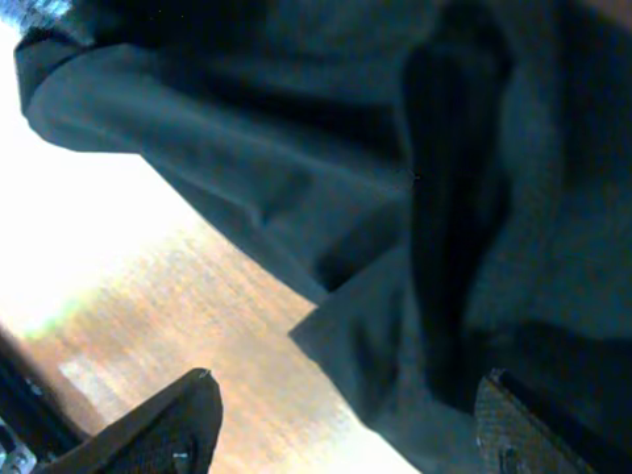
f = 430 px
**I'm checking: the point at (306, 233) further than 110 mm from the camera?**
yep

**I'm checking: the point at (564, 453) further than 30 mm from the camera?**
yep

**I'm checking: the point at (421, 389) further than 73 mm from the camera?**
yep

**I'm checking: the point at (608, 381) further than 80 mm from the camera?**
yep

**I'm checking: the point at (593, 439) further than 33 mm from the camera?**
yep

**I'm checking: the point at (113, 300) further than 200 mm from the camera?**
yep

